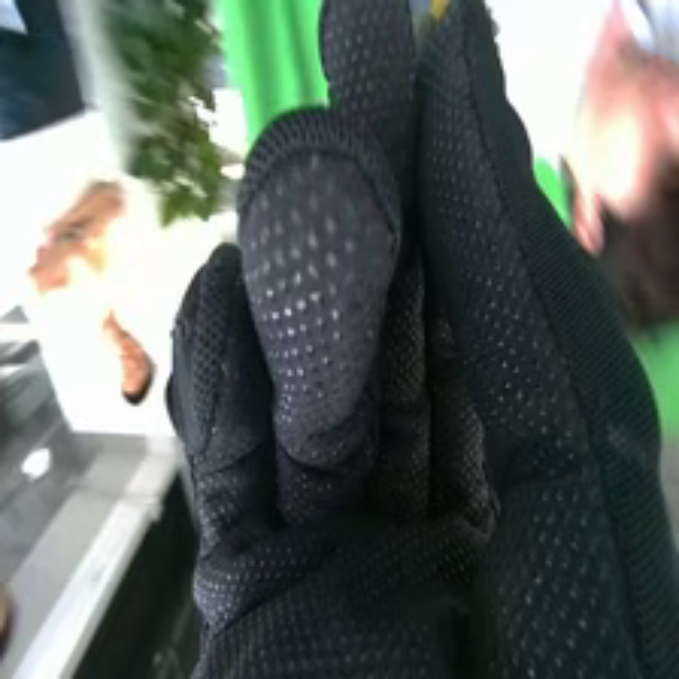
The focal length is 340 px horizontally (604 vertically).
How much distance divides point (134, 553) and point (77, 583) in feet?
1.086

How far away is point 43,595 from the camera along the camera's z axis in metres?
2.210

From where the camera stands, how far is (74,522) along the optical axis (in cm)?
249.7

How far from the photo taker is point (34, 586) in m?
2.241

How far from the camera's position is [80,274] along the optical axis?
1.479m

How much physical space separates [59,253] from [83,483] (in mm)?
1764

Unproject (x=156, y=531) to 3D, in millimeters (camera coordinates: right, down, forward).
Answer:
(-1437, 844, 2615)

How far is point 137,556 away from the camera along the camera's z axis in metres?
2.467

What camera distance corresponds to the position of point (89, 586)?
2243 mm

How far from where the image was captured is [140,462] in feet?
9.215

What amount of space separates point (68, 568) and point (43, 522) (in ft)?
1.460

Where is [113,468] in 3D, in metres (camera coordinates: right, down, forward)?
(-1.874, 0.604, 2.776)

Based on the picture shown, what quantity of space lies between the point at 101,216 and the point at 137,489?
155.3cm

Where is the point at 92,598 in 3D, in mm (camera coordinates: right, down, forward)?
(-1622, 954, 2196)

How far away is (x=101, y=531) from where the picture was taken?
245.9 cm

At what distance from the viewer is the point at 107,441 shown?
2.912 metres
